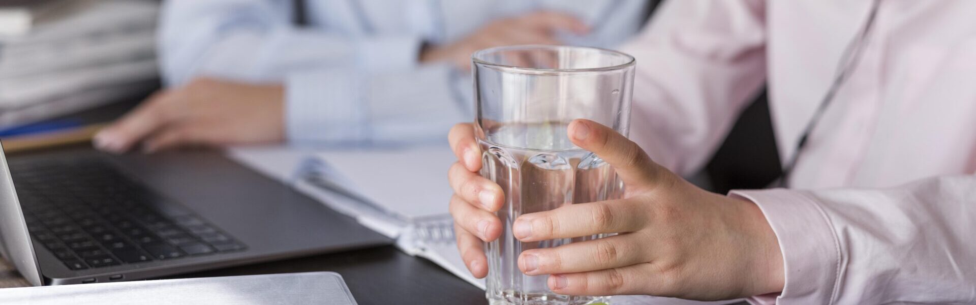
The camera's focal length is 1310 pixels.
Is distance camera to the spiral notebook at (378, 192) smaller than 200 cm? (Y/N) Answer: Y
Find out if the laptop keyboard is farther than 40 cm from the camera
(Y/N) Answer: Y
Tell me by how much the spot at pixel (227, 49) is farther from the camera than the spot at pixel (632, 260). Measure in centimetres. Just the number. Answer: 66.5
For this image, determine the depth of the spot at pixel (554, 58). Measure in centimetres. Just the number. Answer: 74.5
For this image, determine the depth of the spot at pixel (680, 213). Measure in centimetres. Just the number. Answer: 69.6
